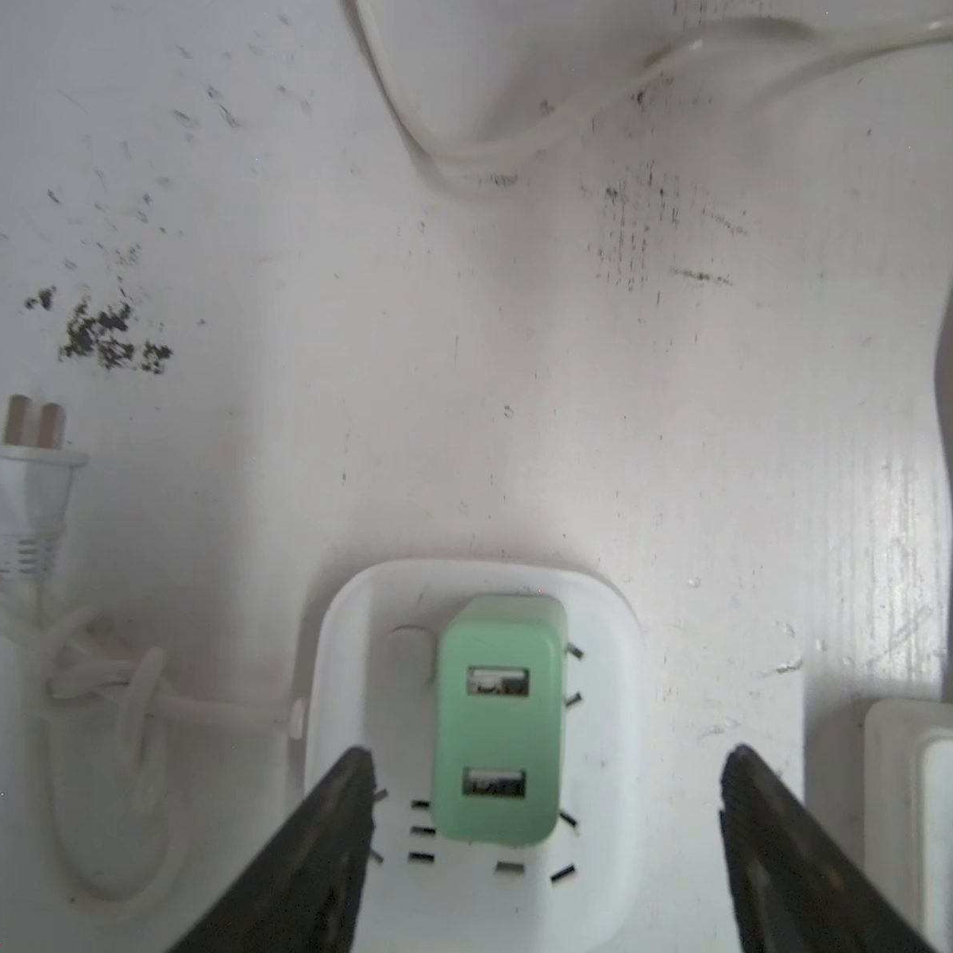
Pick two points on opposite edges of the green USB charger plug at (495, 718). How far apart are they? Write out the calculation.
Actual size ≈ 2.5 cm
Edges: (437, 716), (563, 722)
Size in pixels = √((563 - 437)² + (722 - 716)²) = 126 px
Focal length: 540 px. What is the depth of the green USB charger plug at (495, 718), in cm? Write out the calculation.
Distance = focal length × actual size / size in pixels = 540 × 2.5 / 126 = 10.7 cm
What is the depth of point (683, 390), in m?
0.19
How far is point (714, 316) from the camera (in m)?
0.19
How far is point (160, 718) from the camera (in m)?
0.17
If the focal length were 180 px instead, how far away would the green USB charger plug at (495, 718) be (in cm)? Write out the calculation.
Distance = focal length × actual size / size in pixels = 180 × 2.5 / 126 = 3.6 cm
